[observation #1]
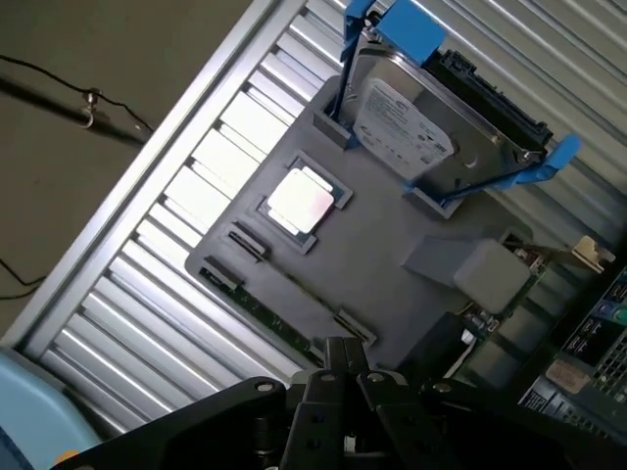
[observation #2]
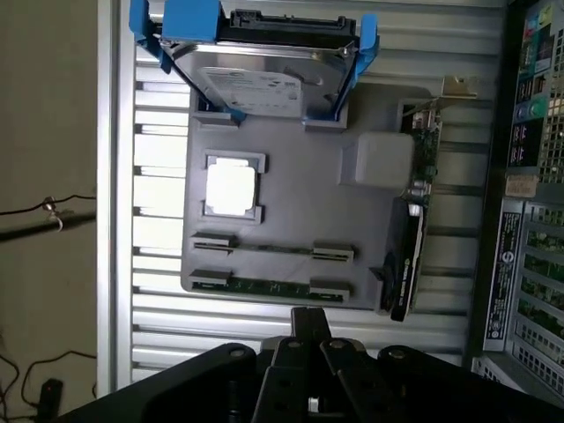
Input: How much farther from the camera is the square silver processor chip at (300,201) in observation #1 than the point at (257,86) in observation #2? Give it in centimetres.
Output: 8.2 centimeters.
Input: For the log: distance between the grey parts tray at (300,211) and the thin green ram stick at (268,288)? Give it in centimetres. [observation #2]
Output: 7.7 centimeters.
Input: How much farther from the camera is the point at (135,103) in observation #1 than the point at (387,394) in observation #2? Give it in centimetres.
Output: 113.2 centimeters.
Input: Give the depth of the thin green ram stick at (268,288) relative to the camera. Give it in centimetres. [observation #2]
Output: 32.2 centimeters.
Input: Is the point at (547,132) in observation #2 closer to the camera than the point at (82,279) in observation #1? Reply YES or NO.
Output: YES.
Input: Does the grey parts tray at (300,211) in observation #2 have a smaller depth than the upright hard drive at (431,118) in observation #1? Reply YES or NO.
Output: NO.
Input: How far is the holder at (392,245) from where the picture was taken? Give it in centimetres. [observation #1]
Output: 32.0 centimeters.
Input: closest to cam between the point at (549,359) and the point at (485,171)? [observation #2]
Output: The point at (549,359).
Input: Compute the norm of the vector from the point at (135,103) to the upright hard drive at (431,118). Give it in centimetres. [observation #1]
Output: 124.6 centimeters.
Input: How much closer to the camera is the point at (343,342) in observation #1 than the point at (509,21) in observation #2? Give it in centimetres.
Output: 14.4 centimeters.
